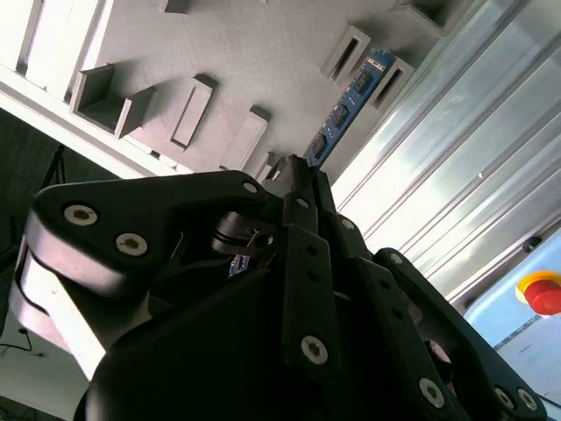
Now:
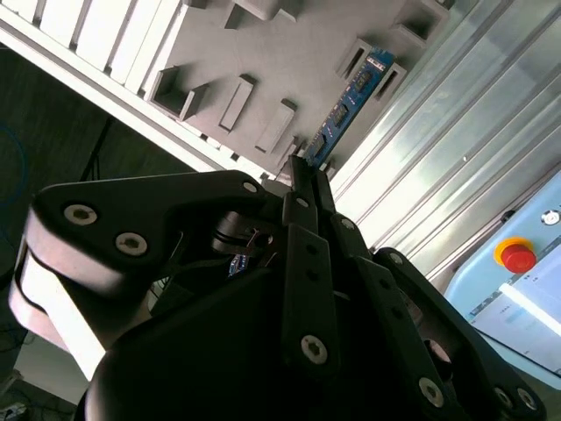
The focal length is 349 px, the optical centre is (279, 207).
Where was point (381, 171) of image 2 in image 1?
[379, 192]
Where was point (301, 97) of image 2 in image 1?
[277, 104]
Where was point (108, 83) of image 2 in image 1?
[25, 87]
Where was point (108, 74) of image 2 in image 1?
[23, 74]
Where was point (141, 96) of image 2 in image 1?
[68, 104]
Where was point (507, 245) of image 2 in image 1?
[533, 280]
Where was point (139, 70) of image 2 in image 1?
[65, 68]
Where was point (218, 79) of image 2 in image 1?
[167, 81]
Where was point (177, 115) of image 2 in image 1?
[111, 130]
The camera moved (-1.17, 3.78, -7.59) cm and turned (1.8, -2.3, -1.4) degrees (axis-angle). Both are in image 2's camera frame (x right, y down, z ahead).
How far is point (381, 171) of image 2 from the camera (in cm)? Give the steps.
Same point in image 1: (379, 192)
Lens distortion: small
Corrected for the turn = (379, 192) rotated by (-1.8, 2.3, 1.4) degrees = (394, 206)
Parallax in y = 206 - 171 = 35 px
Pixels from centre = 206 - 207 = -1 px
Depth = (focal length * move down - pixels from centre * move ahead) / parallax = (349 * 3.78 - (-1) * (-7.59)) / 35 = (1319.22 - 7.59) / 35 = 1311.63 / 35 = 37.5 cm
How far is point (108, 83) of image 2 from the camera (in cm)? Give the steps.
Same point in image 1: (25, 87)
Lens distortion: small
Corrected for the turn = (25, 87) rotated by (-1.8, 2.3, 1.4) degrees = (51, 96)
Parallax in x = 51 - 108 = -57 px
Pixels from centre = 51 - 279 = -228 px
Depth = (focal length * move right - pixels from centre * move ahead) / parallax = (349 * (-1.17) - (-228) * (-7.59)) / (-57) = (-408.33 - 1730.52) / (-57) = -2138.85 / (-57) = 37.5 cm
